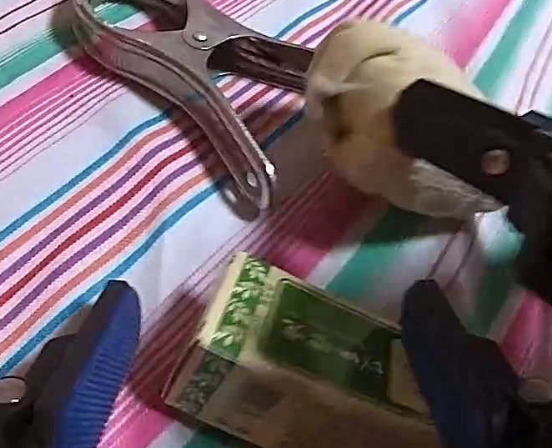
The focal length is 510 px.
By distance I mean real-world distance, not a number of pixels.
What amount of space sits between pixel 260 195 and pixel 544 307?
118 mm

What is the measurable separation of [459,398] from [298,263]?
0.267 ft

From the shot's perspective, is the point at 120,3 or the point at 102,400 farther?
the point at 120,3

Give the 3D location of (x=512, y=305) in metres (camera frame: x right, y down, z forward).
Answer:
(0.086, 0.032, 0.173)

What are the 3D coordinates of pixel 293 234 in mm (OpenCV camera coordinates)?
(5, 3, 161)

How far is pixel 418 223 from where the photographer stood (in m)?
0.177

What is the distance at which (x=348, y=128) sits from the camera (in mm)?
139

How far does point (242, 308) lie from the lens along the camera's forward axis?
112 mm

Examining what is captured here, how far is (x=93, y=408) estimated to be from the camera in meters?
0.089

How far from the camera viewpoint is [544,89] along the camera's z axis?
247 mm

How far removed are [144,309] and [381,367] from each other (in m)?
0.064

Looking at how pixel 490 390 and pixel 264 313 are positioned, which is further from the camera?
pixel 264 313

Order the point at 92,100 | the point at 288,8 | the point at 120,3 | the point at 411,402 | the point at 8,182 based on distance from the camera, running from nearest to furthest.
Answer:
the point at 411,402 → the point at 8,182 → the point at 92,100 → the point at 120,3 → the point at 288,8

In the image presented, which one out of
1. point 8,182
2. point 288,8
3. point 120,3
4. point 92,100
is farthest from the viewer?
point 288,8

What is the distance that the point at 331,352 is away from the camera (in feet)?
0.372

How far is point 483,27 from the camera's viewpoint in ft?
0.833

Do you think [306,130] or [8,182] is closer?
[8,182]

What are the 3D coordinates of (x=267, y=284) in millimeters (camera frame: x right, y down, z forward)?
(-2, 14, 118)

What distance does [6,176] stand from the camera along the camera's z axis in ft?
0.461

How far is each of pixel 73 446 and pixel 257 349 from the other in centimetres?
4.5

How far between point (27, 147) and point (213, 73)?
0.220ft

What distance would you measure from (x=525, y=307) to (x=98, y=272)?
0.148 meters

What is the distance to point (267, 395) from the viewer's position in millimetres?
111
